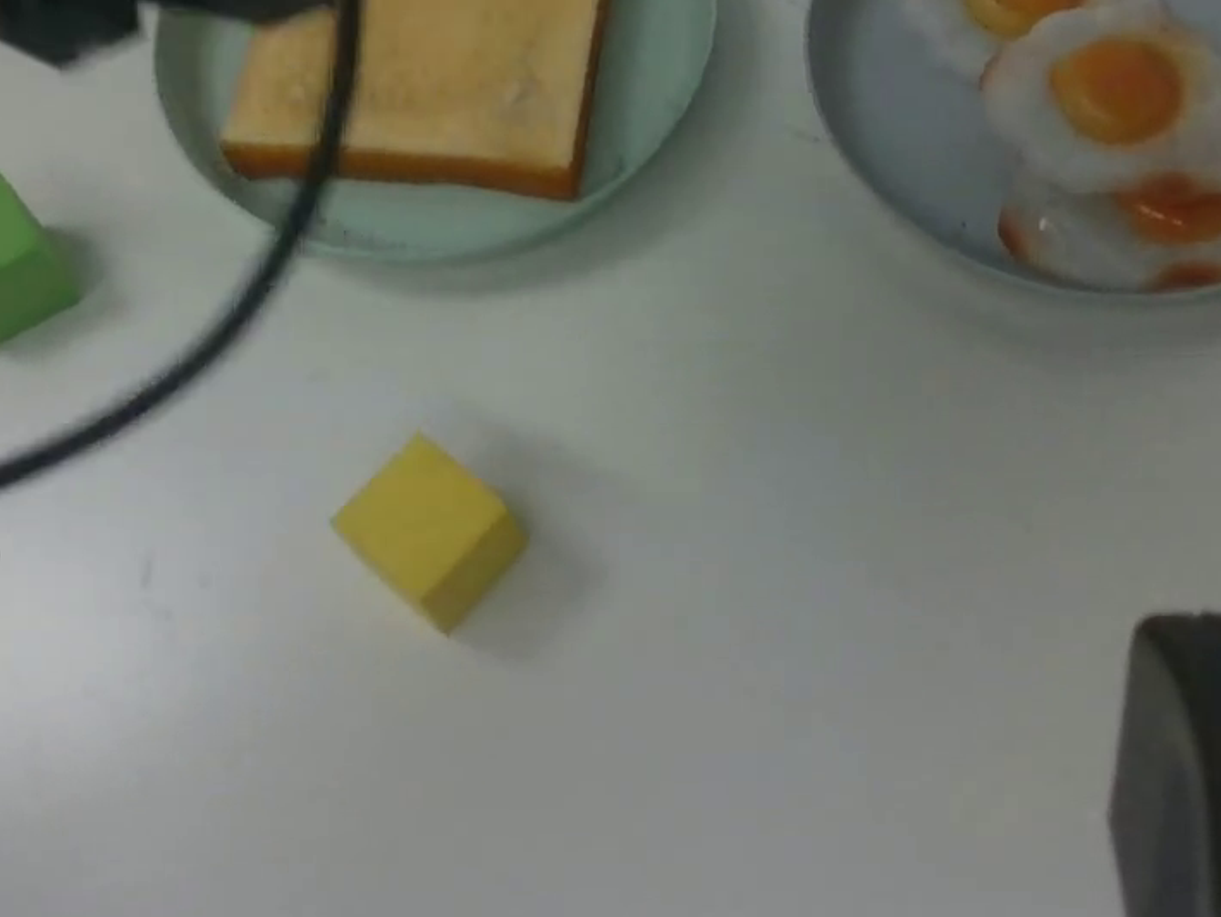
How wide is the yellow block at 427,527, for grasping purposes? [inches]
around 1.7 in
